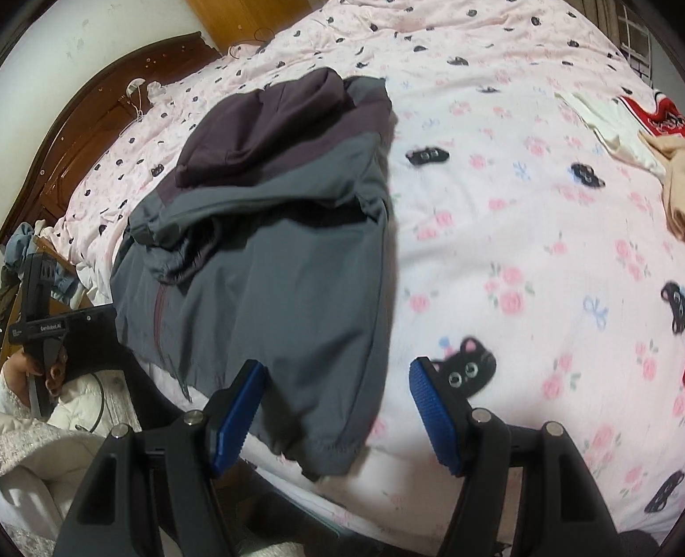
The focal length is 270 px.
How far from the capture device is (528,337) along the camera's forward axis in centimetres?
10.4

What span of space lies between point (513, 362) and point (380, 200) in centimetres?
10.9

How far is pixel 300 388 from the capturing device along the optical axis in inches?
4.75

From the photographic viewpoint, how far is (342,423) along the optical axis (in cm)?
11.5

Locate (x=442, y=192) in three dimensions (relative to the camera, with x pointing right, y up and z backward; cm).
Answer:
(6.4, 5.6, -16.1)

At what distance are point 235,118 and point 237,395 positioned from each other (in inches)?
10.38

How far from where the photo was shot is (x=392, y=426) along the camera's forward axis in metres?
0.117

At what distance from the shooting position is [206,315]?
16.6 centimetres

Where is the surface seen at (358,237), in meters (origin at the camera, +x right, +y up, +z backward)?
(0.009, 0.022, -0.146)

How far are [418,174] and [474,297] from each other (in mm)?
96

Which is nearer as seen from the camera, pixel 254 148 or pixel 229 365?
pixel 229 365

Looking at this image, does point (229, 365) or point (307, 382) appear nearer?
point (307, 382)

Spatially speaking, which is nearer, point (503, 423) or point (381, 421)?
point (503, 423)

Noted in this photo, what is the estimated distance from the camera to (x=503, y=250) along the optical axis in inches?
5.04

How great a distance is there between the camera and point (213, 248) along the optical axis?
0.581 feet

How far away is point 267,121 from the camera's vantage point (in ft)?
0.773

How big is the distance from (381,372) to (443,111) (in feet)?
0.811
